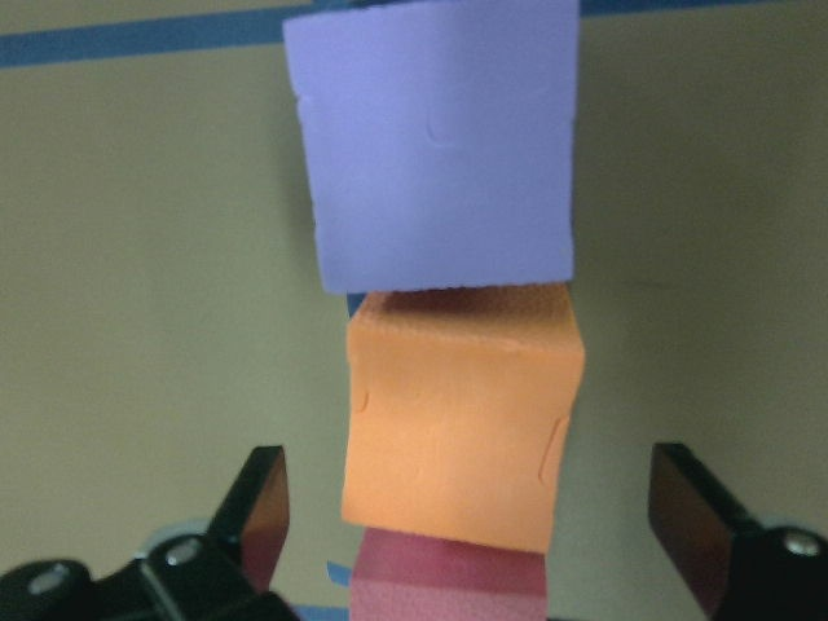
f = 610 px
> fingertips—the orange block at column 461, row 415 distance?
0.5 inches
